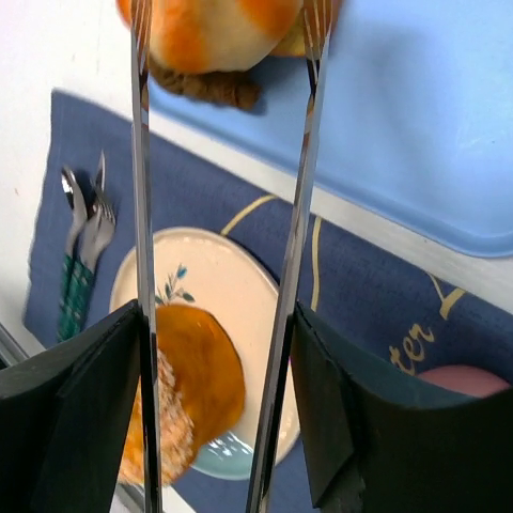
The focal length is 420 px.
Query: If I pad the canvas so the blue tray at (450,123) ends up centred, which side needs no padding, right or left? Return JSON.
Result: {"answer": "left"}
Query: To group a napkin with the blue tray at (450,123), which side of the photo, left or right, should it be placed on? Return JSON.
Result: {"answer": "right"}
